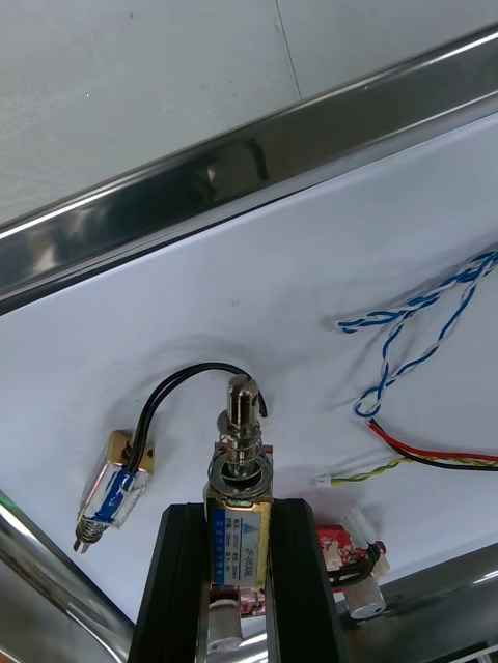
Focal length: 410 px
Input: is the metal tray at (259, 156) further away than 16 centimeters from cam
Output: no
